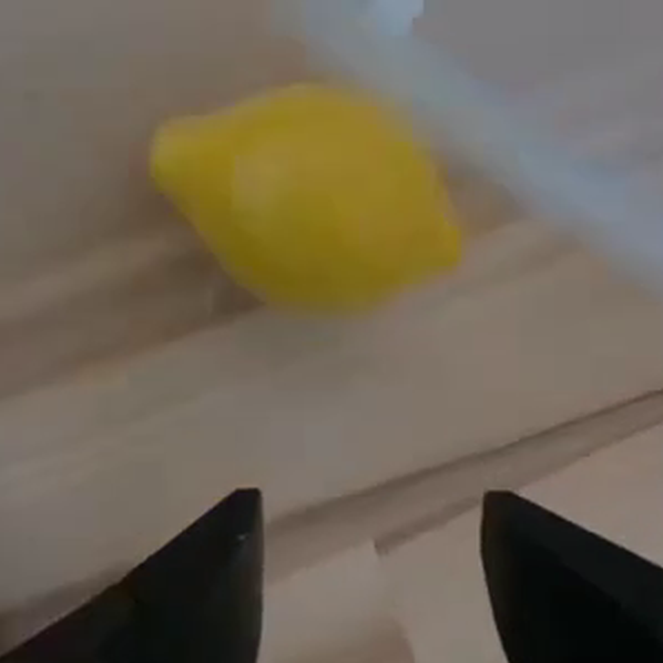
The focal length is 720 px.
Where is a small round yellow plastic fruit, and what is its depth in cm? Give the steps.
Location: (298, 176)
Edge pixels: (258, 97), (359, 306)
Apparent size = √((359 − 258)² + (306 − 97)²) = 232 px
True size ≈ 4.5 cm
Depth = focal length × true size / apparent size = 720 × 4.5 / 232 = 14.0 cm
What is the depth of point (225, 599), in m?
0.077
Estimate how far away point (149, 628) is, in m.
0.065
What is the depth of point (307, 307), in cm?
14.8
